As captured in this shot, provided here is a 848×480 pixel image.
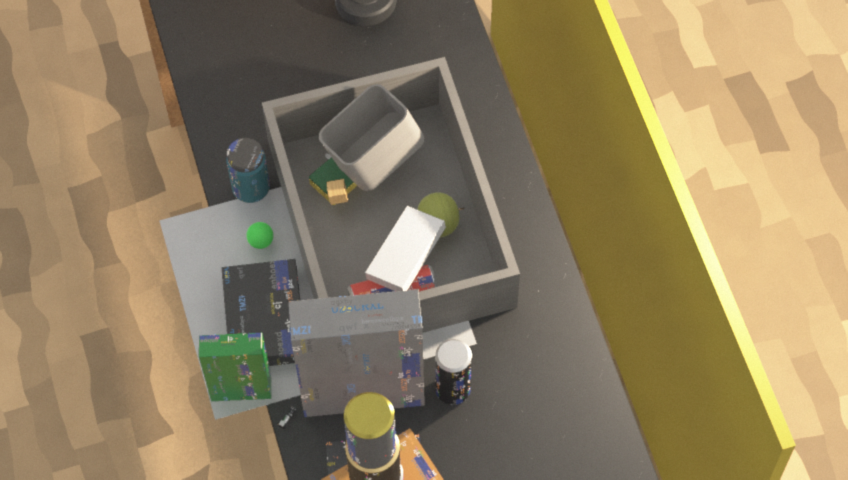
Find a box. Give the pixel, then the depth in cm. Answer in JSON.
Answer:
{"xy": [235, 366], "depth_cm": 279.4}

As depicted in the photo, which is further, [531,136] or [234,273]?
[531,136]

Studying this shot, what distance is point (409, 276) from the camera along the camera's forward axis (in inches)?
114.42

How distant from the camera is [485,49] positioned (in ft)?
10.480

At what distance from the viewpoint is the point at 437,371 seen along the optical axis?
282.1 cm

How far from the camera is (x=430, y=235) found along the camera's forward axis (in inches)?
115.82

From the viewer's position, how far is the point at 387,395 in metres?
2.853

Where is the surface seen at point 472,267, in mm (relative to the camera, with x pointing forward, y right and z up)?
(3005, 76, -43)

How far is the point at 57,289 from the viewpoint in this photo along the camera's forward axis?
379.5 centimetres

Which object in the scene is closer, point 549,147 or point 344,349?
point 344,349

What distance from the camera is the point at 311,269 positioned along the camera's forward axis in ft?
9.436

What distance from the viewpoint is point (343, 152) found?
3.062m

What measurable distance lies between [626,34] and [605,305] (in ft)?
2.248

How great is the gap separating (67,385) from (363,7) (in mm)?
1026

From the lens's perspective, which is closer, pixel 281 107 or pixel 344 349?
pixel 344 349

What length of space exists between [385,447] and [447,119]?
728mm

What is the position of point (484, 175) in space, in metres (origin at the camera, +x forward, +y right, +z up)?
(2.947, 0.093, 0.099)

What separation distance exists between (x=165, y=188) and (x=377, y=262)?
1.082m
